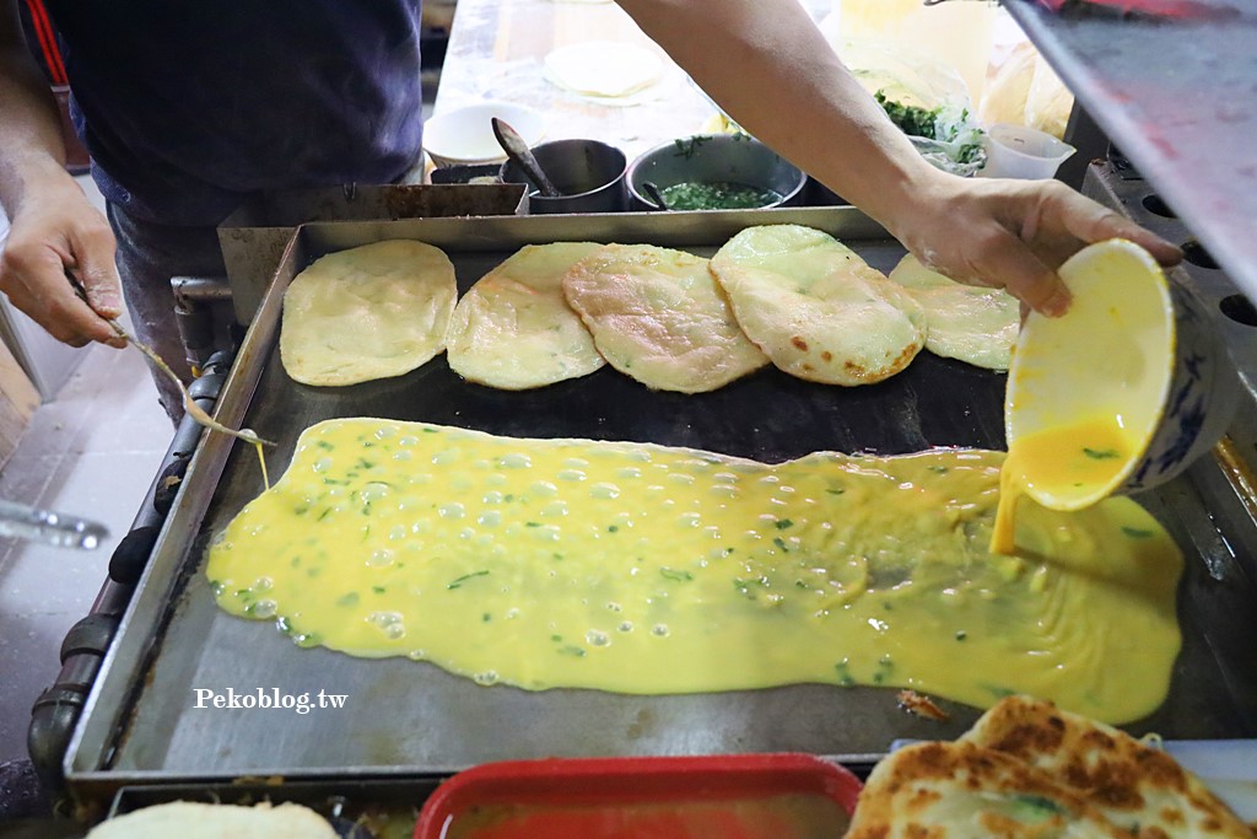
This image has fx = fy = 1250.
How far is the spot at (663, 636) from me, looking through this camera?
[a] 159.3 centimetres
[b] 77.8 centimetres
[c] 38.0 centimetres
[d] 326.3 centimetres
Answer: b
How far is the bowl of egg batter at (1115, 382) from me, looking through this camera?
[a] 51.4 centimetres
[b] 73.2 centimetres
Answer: b
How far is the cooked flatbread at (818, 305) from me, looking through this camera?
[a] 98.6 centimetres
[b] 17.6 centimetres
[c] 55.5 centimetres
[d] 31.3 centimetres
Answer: a
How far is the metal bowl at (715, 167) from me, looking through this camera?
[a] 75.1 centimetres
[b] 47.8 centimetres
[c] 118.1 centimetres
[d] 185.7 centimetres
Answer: c
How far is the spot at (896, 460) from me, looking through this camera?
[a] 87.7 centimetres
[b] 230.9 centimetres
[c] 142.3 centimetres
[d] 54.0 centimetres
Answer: a
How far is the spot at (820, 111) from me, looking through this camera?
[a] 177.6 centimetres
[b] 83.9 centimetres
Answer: b
